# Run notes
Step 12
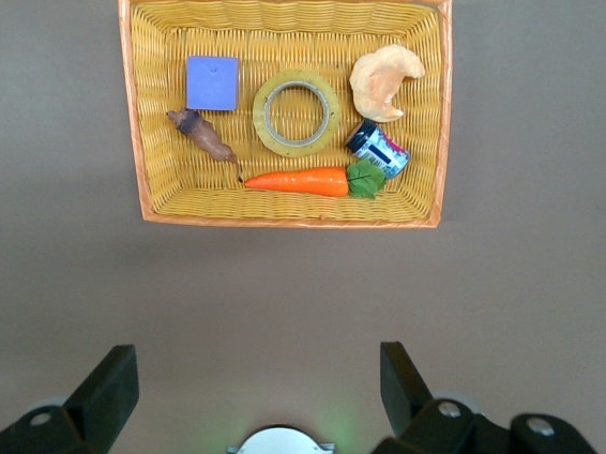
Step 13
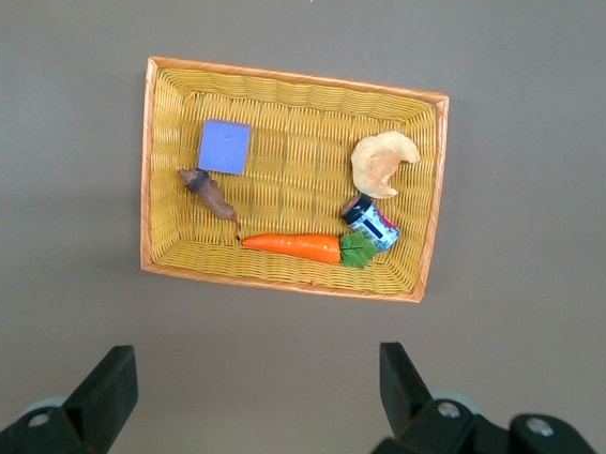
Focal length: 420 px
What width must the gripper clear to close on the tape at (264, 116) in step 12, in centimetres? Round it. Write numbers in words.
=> Eleven centimetres.
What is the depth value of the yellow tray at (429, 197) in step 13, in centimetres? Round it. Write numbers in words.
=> Fifty-six centimetres.
